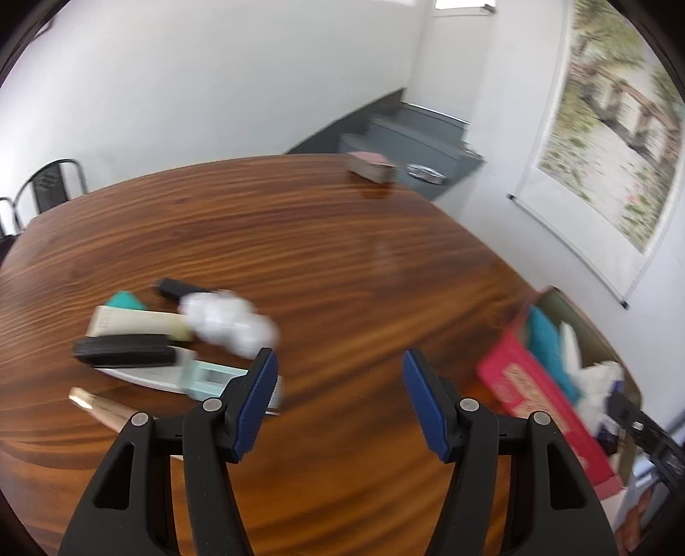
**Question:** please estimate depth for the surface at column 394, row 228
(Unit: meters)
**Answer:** 0.41

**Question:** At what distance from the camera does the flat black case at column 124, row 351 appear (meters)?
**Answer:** 0.15

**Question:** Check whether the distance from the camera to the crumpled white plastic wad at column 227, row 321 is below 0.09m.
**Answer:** No.

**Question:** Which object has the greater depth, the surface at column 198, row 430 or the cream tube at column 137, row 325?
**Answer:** cream tube at column 137, row 325

